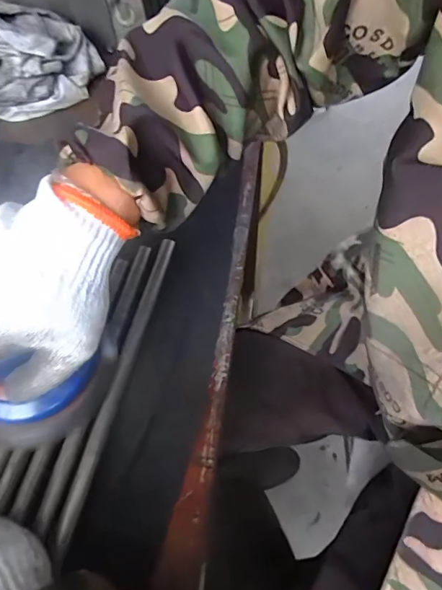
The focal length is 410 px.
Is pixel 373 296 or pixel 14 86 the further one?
pixel 14 86

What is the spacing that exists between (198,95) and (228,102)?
0.78 inches

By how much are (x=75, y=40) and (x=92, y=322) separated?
1.554ft

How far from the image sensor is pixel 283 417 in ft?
1.383

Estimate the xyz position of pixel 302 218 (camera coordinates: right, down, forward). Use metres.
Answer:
(0.262, -0.252, 1.357)

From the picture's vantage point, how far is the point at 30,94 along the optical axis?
0.498 m

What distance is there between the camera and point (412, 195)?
0.231m

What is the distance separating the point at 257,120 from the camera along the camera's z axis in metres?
0.290

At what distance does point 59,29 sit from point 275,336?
48.6cm

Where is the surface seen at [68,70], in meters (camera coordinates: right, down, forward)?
(-0.203, -0.298, 0.527)

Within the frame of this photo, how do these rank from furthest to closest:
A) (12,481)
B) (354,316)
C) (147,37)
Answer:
(354,316)
(12,481)
(147,37)

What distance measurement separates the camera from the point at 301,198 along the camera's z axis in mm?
1329

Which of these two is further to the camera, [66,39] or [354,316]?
[66,39]

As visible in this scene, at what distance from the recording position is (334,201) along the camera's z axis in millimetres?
1359

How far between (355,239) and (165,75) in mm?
366

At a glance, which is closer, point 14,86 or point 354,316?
point 354,316

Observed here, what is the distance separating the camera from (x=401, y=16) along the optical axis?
0.239 meters

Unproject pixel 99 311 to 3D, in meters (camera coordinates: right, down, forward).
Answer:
(-0.075, 0.010, 0.246)

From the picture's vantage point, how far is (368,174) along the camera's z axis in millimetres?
1334

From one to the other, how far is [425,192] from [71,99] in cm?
47.1

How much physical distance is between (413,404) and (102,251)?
0.669ft

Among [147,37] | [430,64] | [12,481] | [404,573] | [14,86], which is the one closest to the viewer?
[430,64]

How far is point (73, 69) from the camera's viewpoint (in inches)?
20.83
